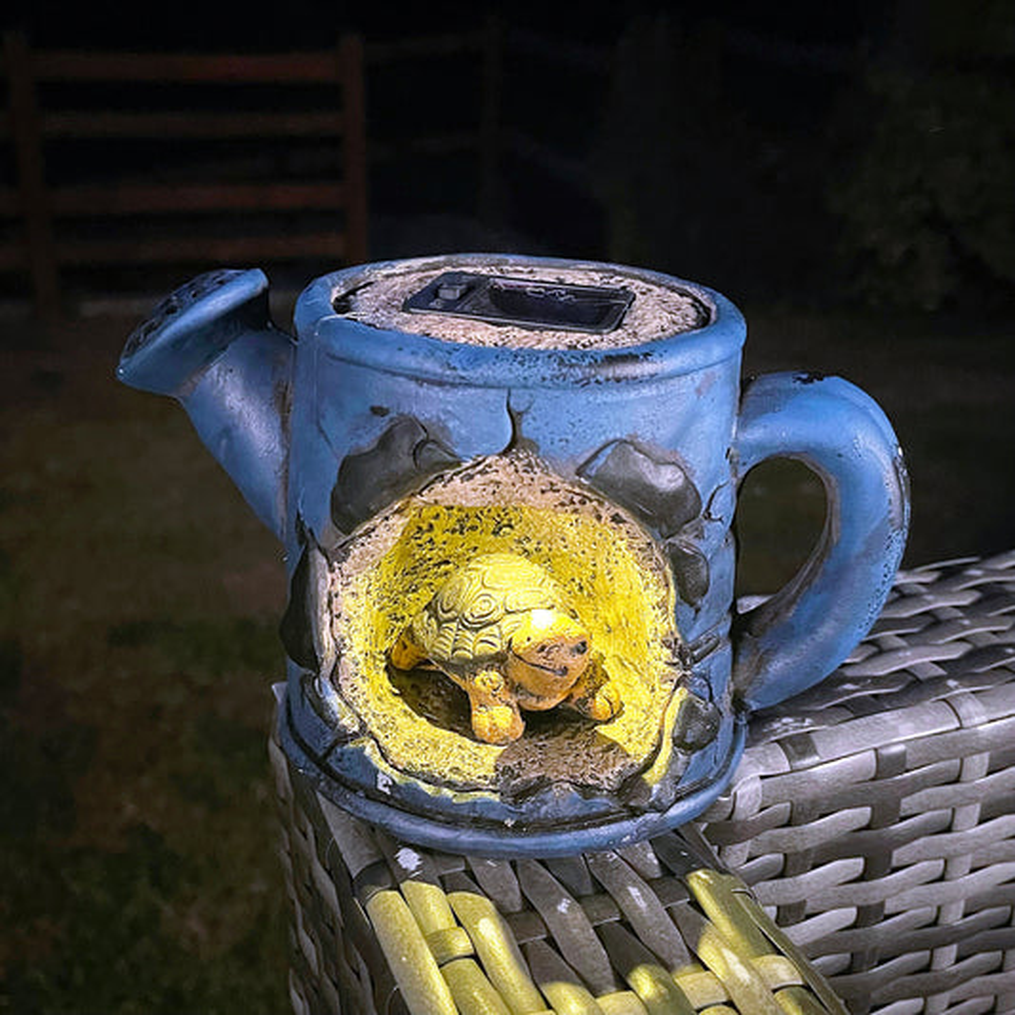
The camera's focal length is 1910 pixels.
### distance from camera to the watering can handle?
47.7 centimetres

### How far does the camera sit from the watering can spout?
48.3 centimetres

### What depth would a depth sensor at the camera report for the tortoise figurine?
49.6 centimetres

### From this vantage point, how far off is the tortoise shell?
49.5 centimetres

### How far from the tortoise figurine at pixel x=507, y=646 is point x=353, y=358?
9.4 centimetres

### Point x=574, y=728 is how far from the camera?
50.1 centimetres

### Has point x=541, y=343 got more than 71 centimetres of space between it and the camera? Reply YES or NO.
NO

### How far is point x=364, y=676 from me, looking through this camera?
48.4 centimetres

